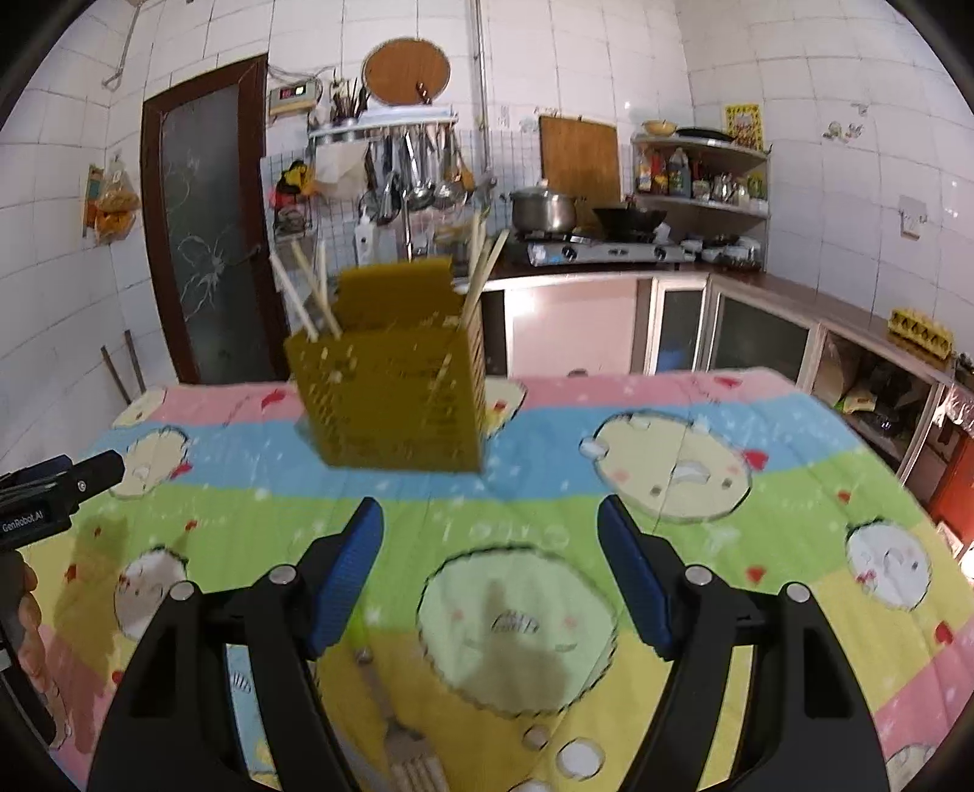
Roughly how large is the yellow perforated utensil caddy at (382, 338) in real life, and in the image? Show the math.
True size ≈ 18.4 cm
Opposite edges: (377, 263), (391, 470)
Size in the image = √((391 - 377)² + (470 - 263)²) = 207 px
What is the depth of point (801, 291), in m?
1.12
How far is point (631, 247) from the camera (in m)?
1.24
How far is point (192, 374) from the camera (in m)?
1.38
